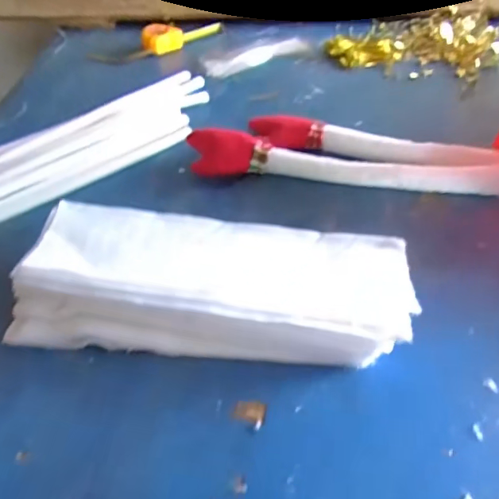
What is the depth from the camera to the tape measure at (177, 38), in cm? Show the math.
Edge pixels: (141, 31), (220, 30)
Real size across the line of sight ≈ 14.5 cm
Apparent size = √((220 − 141)² + (31 − 30)²) = 79 px
Focal length ≈ 450 px
Distance from the camera = focal length × real size ÷ apparent size = 450 × 14.5 ÷ 79 = 82.6 cm
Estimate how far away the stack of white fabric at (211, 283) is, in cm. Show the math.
Edge pixels: (15, 267), (422, 312)
Real size across the line of sight ≈ 38.4 cm
Apparent size = √((422 − 15)² + (312 − 267)²) = 409 px
Distance from the camera = focal length × real size ÷ apparent size = 450 × 38.4 ÷ 409 = 42.2 cm
